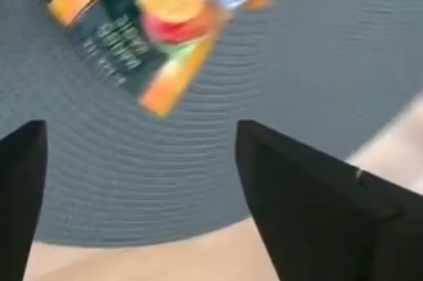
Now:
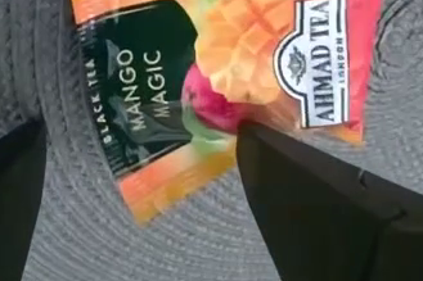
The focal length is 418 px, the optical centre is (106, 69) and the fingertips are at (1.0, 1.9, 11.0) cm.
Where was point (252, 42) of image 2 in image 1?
out of view
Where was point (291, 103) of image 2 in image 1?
[213, 4]
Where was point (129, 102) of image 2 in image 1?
[121, 53]
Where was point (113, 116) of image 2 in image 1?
[117, 66]
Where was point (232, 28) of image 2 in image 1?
out of view
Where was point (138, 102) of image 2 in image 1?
[128, 50]
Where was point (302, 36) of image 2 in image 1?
out of view
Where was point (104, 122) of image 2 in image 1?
[114, 72]
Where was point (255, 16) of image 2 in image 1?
out of view
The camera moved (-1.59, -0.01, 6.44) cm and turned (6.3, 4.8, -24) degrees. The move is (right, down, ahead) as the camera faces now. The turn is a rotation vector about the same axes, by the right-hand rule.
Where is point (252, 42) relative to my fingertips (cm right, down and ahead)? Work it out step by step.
In image 1: out of view, so can't triangulate
Estimated depth ≈ 10.0 cm
Right of the camera = (x − centre x) × depth / focal length = (252 − 106) × 10.0 / 418 = 3.5 cm
Down from the camera = (y − centre y) × depth / focal length = (42 − 69) × 10.0 / 418 = -0.6 cm
From the fingertips = (right, down, depth) − fingertips = (3.5, -0.6, 10.0) − (1.0, 1.9, 11.0) = (2.5, -2.5, -1.0) cm
If I closed now, would that point be between the fingertips? no
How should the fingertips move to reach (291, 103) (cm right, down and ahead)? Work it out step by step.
In image 1: (213, 4)
Lens distortion: small
Corrected for the turn = (213, 4) rotated by (-6.3, -4.8, 24) degrees = (184, 91)
Disparity in x = 184 − 291 = -107 px
Pixels from centre = 184 − 106 = 78 px
Depth = (focal length × move right − pixels from centre × move ahead) / disparity = (418 × (-1.59) − 78 × 6.44) / (-107) = (-664.62 − 502.32) / (-107) = -1166.94 / (-107) = 10.9 cm
Right of the camera = (x − centre x) × depth / focal length = (291 − 106) × 10.9 / 418 = 4.8 cm
Down from the camera = (y − centre y) × depth / focal length = (103 − 69) × 10.9 / 418 = 0.9 cm
From the fingertips = (right, down, depth) − fingertips = (4.8, 0.9, 10.9) − (1.0, 1.9, 11.0) = (3.8, -1.0, -0.1) cm
If I closed now, would that point be between the fingertips? maybe
